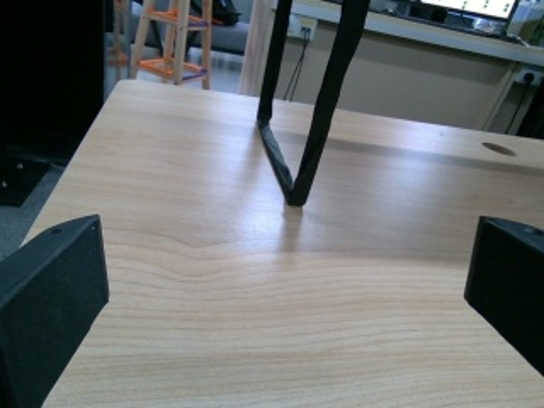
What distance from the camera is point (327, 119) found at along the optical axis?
0.713 feet

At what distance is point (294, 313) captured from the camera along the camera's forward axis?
0.183m

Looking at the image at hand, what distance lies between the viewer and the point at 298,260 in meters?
0.221

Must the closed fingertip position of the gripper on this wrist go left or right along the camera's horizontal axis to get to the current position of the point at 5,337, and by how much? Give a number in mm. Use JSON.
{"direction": "left", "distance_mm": 44}

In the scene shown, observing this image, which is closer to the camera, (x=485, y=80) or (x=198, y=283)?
(x=198, y=283)

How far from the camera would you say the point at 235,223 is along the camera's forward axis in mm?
240

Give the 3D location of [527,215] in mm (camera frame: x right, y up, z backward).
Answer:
(239, -10, -358)

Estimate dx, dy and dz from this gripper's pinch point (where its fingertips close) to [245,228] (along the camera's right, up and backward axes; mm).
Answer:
(-20, -8, -123)

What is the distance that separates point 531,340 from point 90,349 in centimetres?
14.3

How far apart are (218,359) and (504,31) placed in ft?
7.695

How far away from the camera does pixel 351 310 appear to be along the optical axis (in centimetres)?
19.5

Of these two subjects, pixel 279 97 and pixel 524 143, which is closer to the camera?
pixel 524 143

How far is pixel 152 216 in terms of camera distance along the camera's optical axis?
0.226 metres

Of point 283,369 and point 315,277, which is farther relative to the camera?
point 315,277

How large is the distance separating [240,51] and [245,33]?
0.550 feet

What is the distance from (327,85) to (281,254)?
3.94 inches

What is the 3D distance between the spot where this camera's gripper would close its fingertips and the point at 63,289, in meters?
0.063

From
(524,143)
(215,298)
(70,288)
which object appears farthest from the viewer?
(524,143)

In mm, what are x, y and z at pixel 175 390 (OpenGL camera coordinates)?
(-36, -70, -136)

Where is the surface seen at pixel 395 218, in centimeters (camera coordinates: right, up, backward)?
(9.6, -1.1, -29.5)

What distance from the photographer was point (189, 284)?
184 millimetres

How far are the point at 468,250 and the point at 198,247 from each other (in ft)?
0.645

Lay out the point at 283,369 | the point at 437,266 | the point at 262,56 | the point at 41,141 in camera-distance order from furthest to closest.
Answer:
the point at 262,56, the point at 41,141, the point at 437,266, the point at 283,369

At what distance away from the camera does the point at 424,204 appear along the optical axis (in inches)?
12.88

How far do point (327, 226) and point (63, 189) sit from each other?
177 mm

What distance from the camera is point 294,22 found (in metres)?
1.485

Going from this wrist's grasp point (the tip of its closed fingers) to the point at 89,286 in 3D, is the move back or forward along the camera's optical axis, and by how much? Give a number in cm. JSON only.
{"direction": "back", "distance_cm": 3.4}
